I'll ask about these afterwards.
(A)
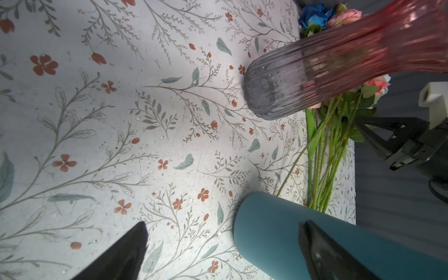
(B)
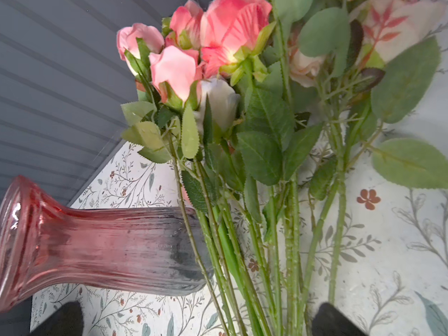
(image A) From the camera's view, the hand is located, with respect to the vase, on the left.
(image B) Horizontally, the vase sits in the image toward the left.
